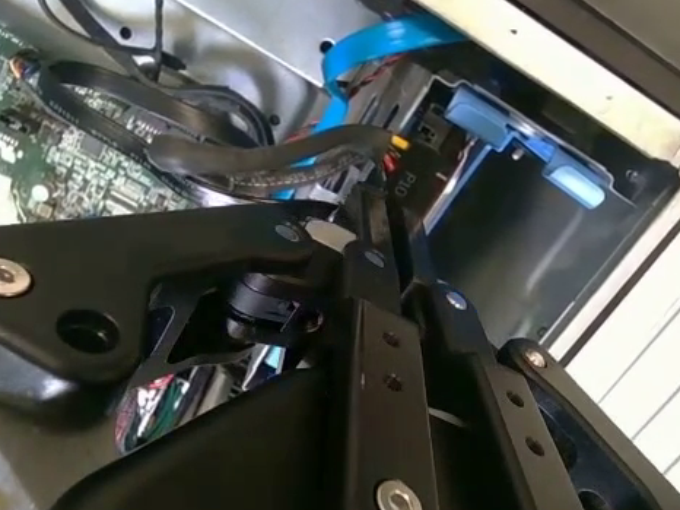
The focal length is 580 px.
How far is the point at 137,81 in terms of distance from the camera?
280mm

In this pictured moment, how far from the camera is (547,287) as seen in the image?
183 mm

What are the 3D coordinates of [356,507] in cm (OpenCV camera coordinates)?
(0.2, 2.7, 6.3)

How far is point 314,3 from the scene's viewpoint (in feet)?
0.62

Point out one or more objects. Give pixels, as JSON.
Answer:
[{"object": "blue flat cable", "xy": [383, 47]}, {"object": "black wire", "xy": [275, 164]}]

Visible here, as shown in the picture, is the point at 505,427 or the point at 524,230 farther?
the point at 524,230

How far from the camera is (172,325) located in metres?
0.10

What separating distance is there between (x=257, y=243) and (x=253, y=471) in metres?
0.05

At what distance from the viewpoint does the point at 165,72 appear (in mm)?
276

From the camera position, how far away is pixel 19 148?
0.958 ft

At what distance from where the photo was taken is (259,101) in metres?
0.29

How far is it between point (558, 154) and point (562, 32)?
1.41 inches

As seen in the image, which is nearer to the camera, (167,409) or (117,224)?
(117,224)

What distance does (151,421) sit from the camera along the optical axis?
306 millimetres

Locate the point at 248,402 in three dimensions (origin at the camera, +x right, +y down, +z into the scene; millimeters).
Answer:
(-13, 20, 80)

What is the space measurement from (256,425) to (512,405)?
0.134 ft

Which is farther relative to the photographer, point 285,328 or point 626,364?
point 626,364
